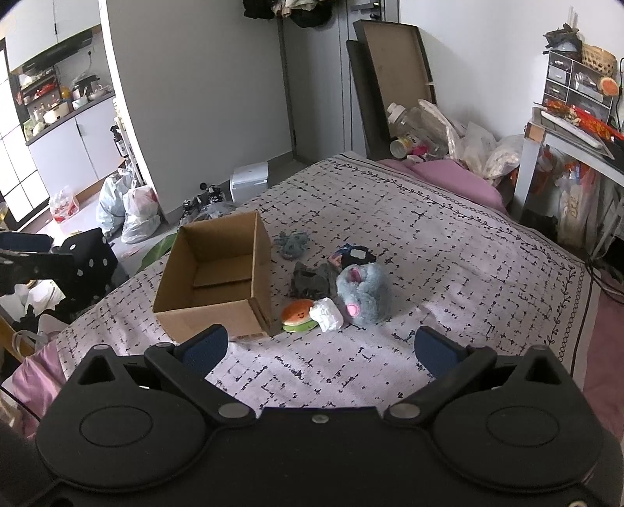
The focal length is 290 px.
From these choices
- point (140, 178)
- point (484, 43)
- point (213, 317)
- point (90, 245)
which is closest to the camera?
point (213, 317)

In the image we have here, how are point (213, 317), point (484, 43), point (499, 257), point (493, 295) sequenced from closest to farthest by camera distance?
point (213, 317) < point (493, 295) < point (499, 257) < point (484, 43)

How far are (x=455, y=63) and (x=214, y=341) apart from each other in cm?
117.0

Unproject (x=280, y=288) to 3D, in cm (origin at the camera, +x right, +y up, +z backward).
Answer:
(-6.7, -5.3, -49.0)

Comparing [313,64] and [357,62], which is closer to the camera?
[357,62]

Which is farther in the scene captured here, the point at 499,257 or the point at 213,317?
the point at 499,257

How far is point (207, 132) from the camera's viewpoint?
137.0 cm

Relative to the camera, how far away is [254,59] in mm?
1308

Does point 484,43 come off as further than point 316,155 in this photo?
No

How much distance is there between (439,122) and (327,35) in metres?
0.872

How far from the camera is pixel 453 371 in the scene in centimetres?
7.0

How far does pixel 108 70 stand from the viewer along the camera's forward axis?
1.675m

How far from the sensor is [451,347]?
3.69 inches

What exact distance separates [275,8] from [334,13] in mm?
288

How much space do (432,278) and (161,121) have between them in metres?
1.381

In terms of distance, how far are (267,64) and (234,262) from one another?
1397mm

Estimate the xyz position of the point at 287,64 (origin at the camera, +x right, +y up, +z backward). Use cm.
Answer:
(-19.3, 112.8, -142.8)

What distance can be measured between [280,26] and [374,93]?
1.022m

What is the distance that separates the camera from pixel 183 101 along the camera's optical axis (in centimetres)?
118.4

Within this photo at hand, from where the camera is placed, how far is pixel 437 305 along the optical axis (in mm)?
414

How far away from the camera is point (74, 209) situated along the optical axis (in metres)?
1.717

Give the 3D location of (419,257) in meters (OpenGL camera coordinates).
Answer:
(0.178, 0.000, -0.507)

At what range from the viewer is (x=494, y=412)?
49 millimetres
